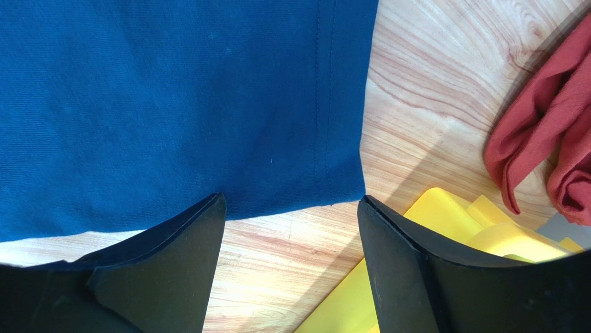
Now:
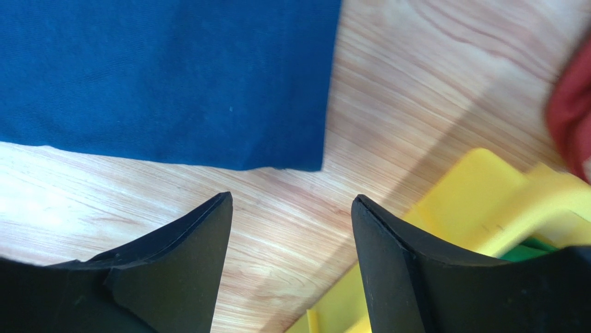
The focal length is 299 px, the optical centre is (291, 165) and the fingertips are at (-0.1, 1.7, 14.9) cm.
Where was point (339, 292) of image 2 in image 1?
[320, 315]
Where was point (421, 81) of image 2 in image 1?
[383, 141]
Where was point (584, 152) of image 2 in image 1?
[514, 184]
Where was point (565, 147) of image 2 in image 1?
[500, 181]
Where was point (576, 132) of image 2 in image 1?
[507, 167]
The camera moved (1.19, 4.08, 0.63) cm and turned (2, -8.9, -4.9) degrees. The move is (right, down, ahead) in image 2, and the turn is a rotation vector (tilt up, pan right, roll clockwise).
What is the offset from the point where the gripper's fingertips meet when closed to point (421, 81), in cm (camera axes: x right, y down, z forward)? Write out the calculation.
Same point in image 1: (383, 141)
Lens distortion: small
With the camera's turn undone = (383, 141) rotated by (-2, 8.9, 4.9) degrees = (438, 161)
Disparity in y = 161 - 81 = 80 px
Pixels from centre = 161 - 165 = -4 px
Depth = (focal length * move down - pixels from centre * move ahead) / disparity = (299 * 4.08 - (-4) * 0.63) / 80 = (1219.92 - (-2.52)) / 80 = 1222.44 / 80 = 15.3 cm
Right of the camera = (x - centre x) * depth / focal length = (421 - 291) * 15.3 / 299 = 6.7 cm
Down from the camera = (y - centre y) * depth / focal length = (81 - 165) * 15.3 / 299 = -4.3 cm
Offset = (right, down, depth) - fingertips = (6.7, -4.3, 15.3) - (-0.1, 1.7, 14.9) = (6.8, -6.0, 0.4) cm
If I closed now, would that point be between the fingertips? no
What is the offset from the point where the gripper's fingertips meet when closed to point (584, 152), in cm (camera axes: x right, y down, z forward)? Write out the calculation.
Same point in image 1: (514, 184)
Lens distortion: small
With the camera's turn undone = (514, 184) rotated by (-2, 8.9, 4.9) degrees = (594, 222)
Disparity in y = 222 - 152 = 70 px
Pixels from centre = 222 - 165 = 57 px
Depth = (focal length * move down - pixels from centre * move ahead) / disparity = (299 * 4.08 - 57 * 0.63) / 70 = (1219.92 - 35.91) / 70 = 1184.01 / 70 = 16.9 cm
Right of the camera ~ 16.7 cm
Down from the camera ~ -0.8 cm
Offset = (right, down, depth) - fingertips = (16.7, -0.8, 16.9) - (-0.1, 1.7, 14.9) = (16.8, -2.5, 2.0) cm
If I closed now, would that point be between the fingertips? no
